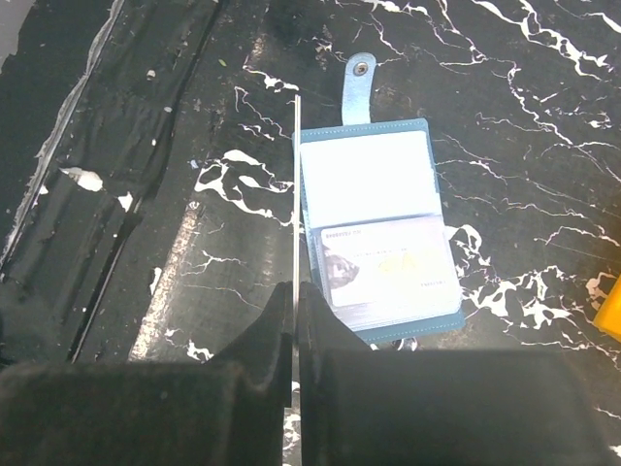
how long is the thing, the white credit card seen at <386, 257>
Use a full sentence.
Answer: Along its longest axis, the white credit card seen at <386, 257> measures 9.2 cm.
Could you tell me the width of the white credit card seen at <386, 257>? Use a full sentence.
Answer: To fit around the white credit card seen at <386, 257>, the fingers should spread 5.7 cm.
Checking: how far is the white credit card seen at <386, 257> from my camera right now? Use a full sentence.
Answer: The range from the camera to the white credit card seen at <386, 257> is 29.1 cm.
